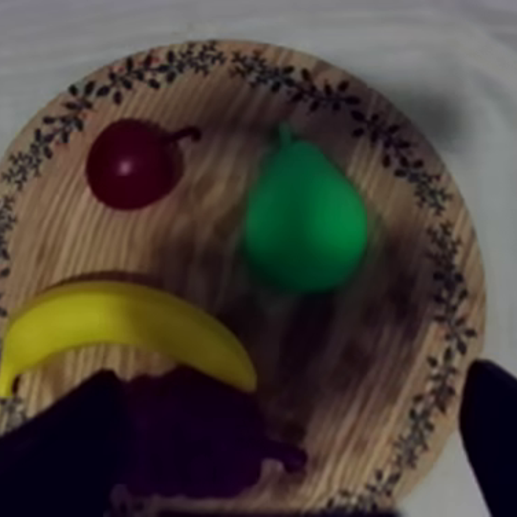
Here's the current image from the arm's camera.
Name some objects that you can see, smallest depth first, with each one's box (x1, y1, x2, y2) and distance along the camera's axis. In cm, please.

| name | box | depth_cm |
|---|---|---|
| green toy pear | [243, 124, 367, 293] | 24.7 |
| red toy cherry | [85, 120, 199, 210] | 24.9 |

